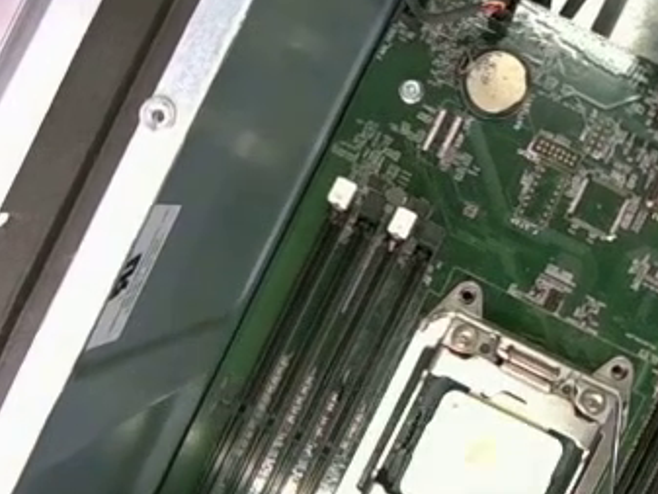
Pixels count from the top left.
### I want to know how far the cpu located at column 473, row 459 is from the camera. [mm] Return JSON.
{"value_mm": 244}

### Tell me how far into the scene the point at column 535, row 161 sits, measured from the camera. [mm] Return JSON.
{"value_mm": 249}

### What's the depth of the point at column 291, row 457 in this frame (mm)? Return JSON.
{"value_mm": 258}

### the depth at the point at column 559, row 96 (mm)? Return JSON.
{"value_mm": 247}

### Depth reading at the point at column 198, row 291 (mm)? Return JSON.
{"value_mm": 203}

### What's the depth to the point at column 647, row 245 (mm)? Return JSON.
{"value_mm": 244}

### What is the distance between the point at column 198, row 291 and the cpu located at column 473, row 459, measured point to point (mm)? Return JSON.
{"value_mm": 105}

